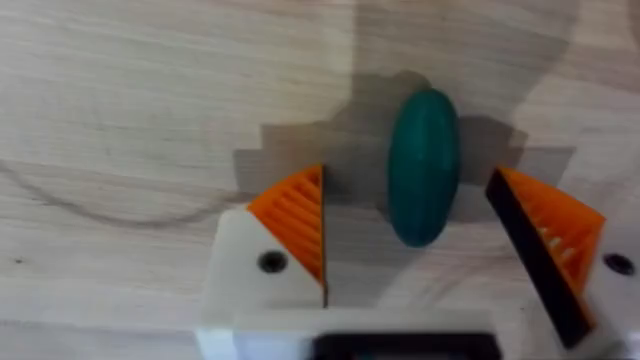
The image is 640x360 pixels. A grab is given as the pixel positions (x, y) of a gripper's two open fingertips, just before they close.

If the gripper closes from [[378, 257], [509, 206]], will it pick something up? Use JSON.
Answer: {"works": false, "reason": "slips"}

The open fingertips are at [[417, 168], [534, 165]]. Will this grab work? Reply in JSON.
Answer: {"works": false, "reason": "finger_hits_object"}

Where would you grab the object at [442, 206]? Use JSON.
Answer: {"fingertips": [[364, 169], [467, 164]]}

